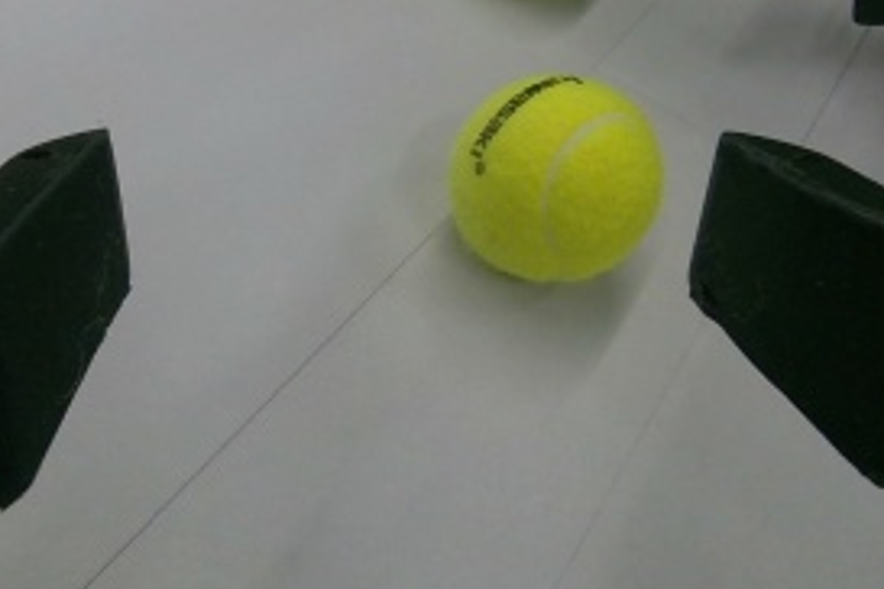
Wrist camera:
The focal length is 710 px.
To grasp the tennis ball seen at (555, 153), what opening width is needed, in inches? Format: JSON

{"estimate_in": 2.4}

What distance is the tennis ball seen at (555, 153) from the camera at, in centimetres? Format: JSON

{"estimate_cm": 19.8}

